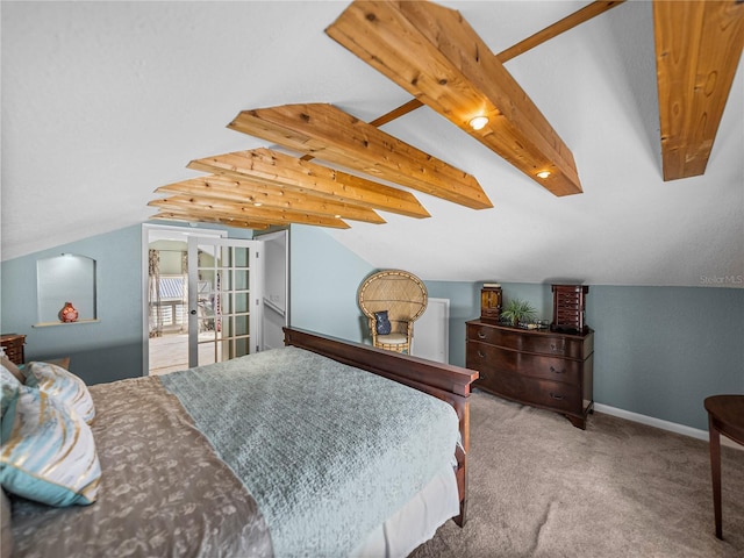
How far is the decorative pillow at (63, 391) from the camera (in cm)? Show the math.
Edges: (20, 367), (95, 414)
Actual size ≈ 42.0 cm
Apparent size = √((95 - 20)² + (414 - 367)²) = 89 px
Focal length ≈ 320 px
Distance = focal length × actual size / apparent size = 320 × 42.0 / 89 = 151.0 cm
